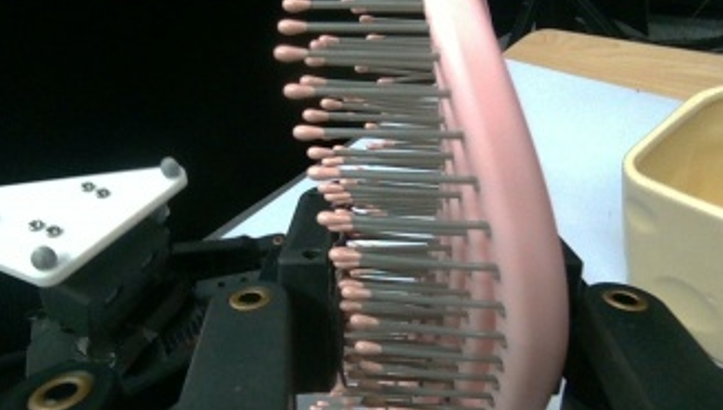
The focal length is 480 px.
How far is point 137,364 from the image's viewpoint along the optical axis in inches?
7.43

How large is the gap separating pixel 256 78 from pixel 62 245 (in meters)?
1.039

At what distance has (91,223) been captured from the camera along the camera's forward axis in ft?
0.559

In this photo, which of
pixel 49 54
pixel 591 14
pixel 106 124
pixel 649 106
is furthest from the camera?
pixel 591 14

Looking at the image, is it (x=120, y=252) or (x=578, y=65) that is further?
(x=578, y=65)

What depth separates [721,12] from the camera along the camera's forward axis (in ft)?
4.318

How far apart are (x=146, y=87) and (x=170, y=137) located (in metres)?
0.125

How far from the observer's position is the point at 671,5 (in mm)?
1384

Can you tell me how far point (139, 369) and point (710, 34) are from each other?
1.685m

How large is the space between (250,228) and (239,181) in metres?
0.798

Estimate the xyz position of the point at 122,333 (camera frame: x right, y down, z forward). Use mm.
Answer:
(-94, 50, 187)

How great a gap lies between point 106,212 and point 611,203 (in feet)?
1.042

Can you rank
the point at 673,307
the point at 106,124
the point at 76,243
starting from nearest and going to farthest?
the point at 76,243
the point at 673,307
the point at 106,124

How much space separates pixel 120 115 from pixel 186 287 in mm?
925

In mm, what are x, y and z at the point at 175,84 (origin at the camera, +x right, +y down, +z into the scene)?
(-407, -263, 1040)

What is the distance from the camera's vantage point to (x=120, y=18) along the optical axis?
0.923 metres

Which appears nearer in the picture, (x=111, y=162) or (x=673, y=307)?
(x=673, y=307)

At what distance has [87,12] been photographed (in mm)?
886

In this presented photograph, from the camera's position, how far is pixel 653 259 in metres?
0.228

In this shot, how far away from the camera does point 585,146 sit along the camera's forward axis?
15.31 inches

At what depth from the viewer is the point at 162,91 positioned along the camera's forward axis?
1029mm

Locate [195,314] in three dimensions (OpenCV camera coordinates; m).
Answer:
(-0.071, 0.047, 0.205)

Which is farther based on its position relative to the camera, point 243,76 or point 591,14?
point 591,14
